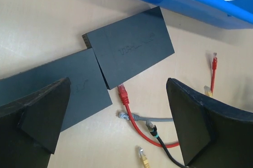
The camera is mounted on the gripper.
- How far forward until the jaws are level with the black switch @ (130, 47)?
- The black switch @ (130, 47) is 0.132 m ahead.
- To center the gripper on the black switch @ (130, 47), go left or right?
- I'm going with right.
